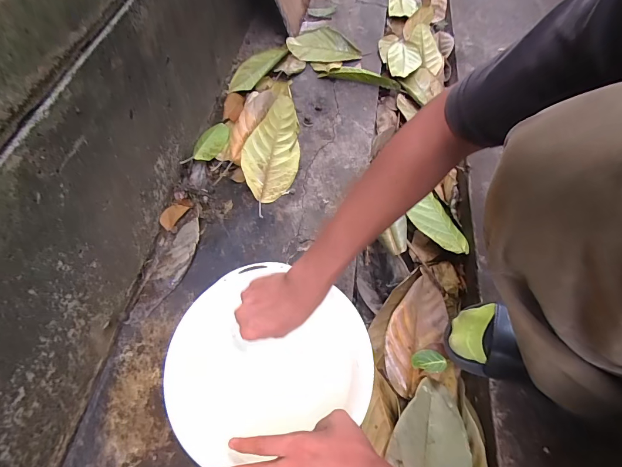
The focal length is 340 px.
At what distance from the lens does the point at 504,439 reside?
17.91 inches

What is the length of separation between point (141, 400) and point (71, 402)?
0.08 metres

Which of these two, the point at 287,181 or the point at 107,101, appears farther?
the point at 287,181

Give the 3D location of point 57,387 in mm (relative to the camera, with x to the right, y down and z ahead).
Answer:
(-308, 187, 410)

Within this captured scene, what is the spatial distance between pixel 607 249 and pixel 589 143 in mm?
53

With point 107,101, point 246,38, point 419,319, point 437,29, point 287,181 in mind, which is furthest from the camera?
point 437,29

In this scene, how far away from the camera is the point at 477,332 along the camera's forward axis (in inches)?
19.65

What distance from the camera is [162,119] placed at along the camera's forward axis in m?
0.57

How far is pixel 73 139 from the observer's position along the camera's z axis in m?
0.38

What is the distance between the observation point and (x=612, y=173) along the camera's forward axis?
0.508 ft

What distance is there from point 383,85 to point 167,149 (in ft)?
1.78

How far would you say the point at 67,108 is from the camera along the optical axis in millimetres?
368

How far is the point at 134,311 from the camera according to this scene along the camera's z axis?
0.53m

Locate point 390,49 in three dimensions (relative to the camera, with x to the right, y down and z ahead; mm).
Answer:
(213, -492, 906)

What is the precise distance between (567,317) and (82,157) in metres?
0.50

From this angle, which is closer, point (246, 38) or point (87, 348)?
point (87, 348)

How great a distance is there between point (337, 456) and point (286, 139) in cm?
56.8

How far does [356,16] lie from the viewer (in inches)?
37.73

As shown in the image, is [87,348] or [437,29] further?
[437,29]

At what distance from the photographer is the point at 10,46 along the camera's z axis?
0.994 ft

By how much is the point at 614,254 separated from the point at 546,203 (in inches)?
1.47

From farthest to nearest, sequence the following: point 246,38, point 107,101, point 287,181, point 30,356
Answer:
point 246,38
point 287,181
point 107,101
point 30,356

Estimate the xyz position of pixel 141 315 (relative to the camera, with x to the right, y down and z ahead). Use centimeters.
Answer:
(-26.5, 12.8, 52.8)
